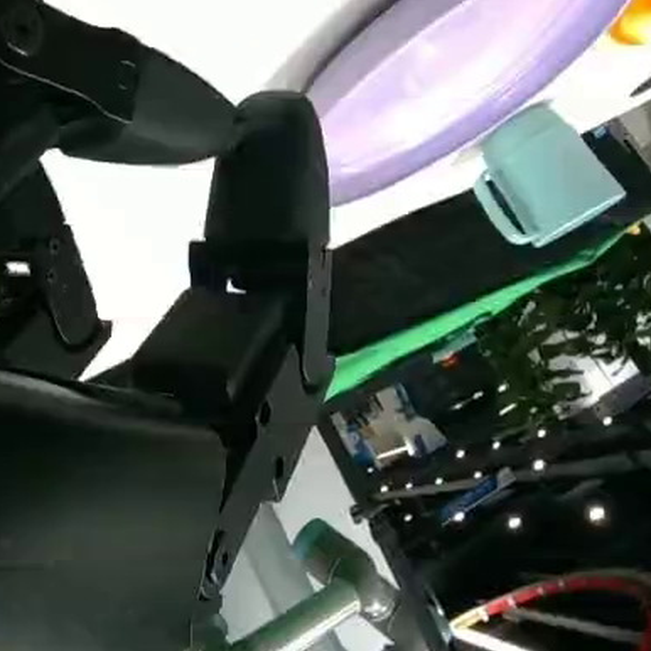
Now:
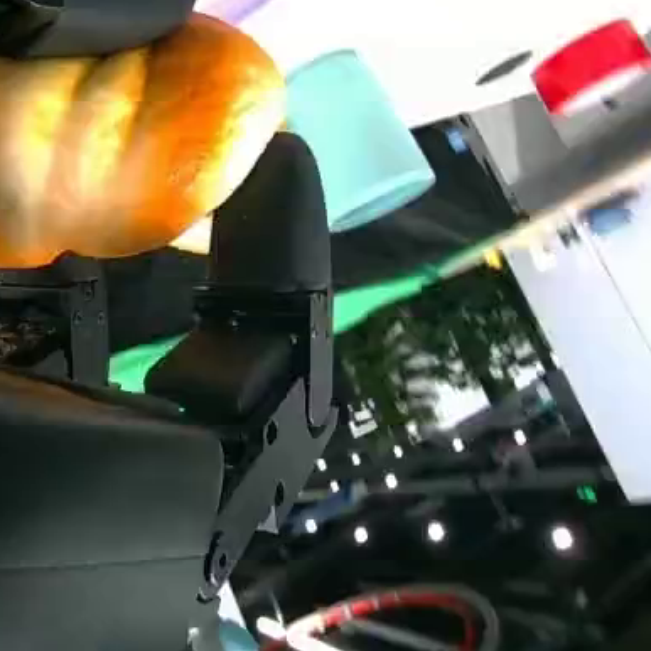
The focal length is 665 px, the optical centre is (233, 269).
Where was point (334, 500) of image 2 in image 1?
[481, 488]
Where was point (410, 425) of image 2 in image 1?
[555, 404]
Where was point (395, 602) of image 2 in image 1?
[561, 590]
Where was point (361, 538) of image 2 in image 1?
[515, 525]
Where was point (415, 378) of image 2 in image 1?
[555, 355]
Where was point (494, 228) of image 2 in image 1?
[641, 203]
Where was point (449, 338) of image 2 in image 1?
[587, 310]
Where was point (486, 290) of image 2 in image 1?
[624, 258]
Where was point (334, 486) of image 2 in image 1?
[479, 475]
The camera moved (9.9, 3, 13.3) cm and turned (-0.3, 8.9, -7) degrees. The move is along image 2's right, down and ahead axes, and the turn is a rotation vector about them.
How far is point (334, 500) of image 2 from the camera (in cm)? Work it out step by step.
In image 1: (481, 488)
Lens distortion: small
Without the rotation = (481, 488) rotated by (0.3, -8.9, 7) degrees = (342, 497)
Shift in x = 342 − 334 = 8 px, too small to triangulate
Depth ≈ 475.2 cm
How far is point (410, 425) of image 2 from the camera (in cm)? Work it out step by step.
In image 1: (555, 404)
Lens distortion: small
Without the rotation = (555, 404) rotated by (0.3, -8.9, 7) degrees = (418, 423)
Shift in x = 418 − 410 = 8 px, too small to triangulate
Depth ≈ 406.5 cm
